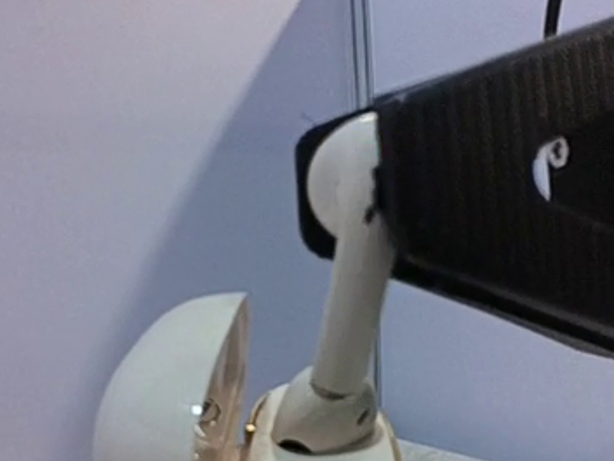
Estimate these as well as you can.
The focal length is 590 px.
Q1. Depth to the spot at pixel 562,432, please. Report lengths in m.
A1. It's roughly 0.815 meters from the lens.

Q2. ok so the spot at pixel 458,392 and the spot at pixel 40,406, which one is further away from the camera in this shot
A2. The spot at pixel 458,392, I'd say.

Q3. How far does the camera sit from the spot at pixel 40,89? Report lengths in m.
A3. Close to 0.599 meters.

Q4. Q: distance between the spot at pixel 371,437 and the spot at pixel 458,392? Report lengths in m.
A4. About 0.927 meters.

